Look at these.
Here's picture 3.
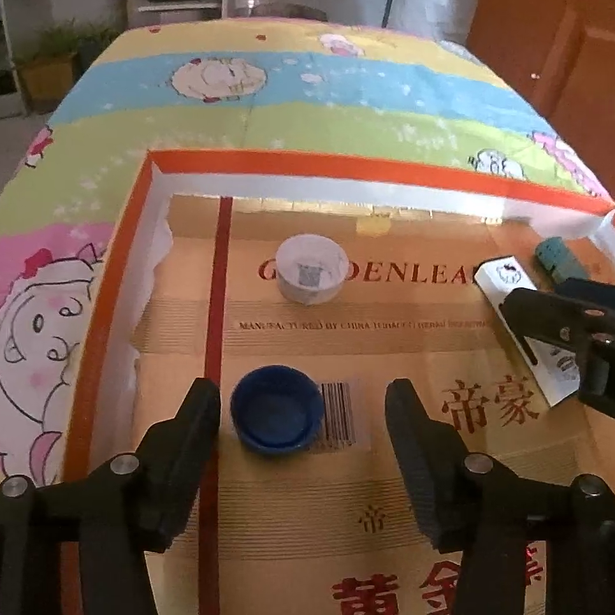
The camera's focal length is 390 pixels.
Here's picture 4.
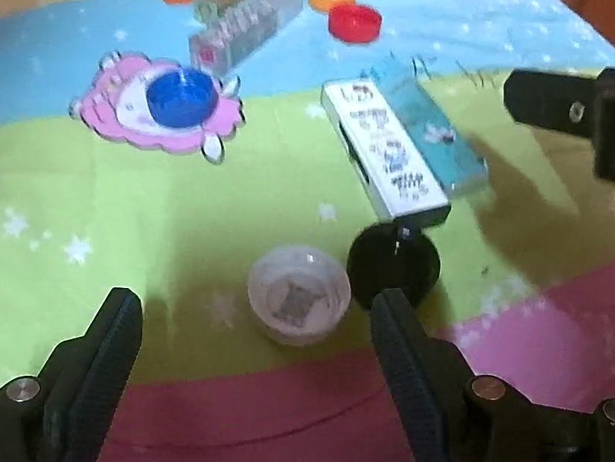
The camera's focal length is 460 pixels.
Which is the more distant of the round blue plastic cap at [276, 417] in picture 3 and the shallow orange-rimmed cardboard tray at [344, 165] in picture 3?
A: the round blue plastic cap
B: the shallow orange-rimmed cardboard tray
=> B
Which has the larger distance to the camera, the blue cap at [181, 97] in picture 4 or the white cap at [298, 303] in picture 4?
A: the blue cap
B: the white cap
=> A
